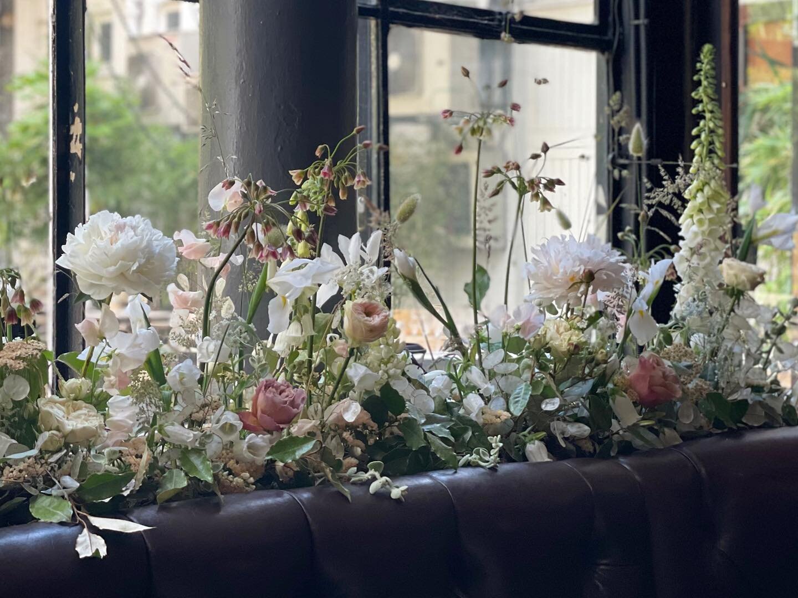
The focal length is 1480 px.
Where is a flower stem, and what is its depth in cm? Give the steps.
Location: (474, 250)
Endpoints: (477, 139), (480, 364)
Apparent size = √((480 − 477)² + (364 − 139)²) = 225 px
Actual size ≈ 27.0 cm
Distance = focal length × actual size / apparent size = 1480 × 27.0 / 225 = 177.6 cm
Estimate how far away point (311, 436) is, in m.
1.518
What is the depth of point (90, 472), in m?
1.451
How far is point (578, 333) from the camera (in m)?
1.685
